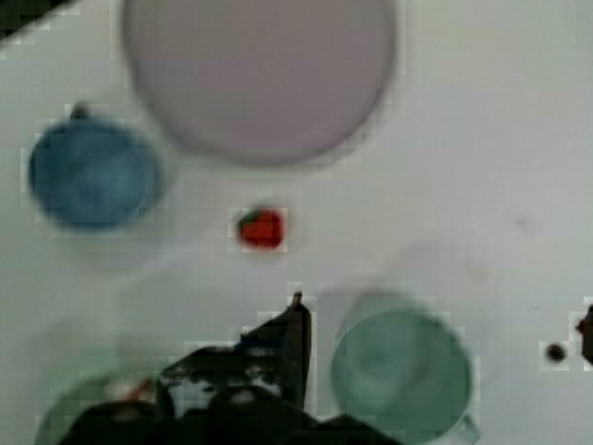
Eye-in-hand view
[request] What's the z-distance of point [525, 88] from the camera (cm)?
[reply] Around 52.2 cm.
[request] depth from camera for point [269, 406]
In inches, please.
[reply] Around 3.9 in.
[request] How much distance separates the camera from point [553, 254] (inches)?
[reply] Around 20.2 in.
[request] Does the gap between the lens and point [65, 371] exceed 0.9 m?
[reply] No.
